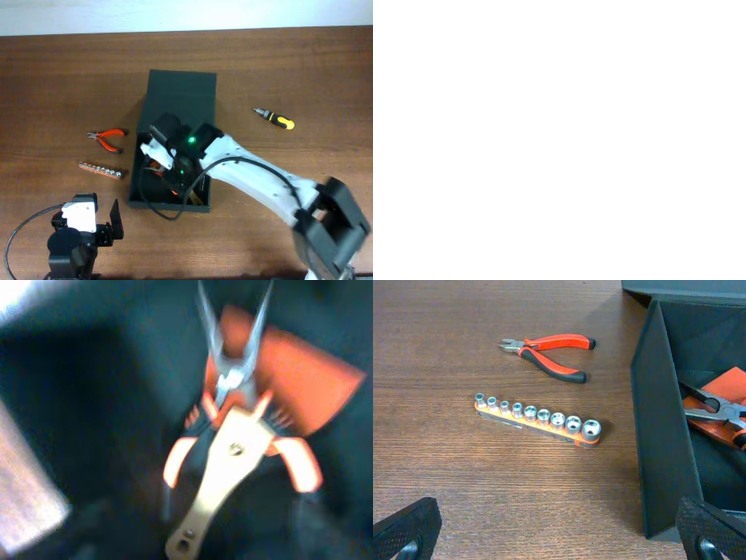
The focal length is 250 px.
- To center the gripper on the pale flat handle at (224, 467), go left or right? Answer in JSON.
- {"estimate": "right"}
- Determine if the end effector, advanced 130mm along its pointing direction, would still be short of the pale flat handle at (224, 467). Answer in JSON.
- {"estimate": false}
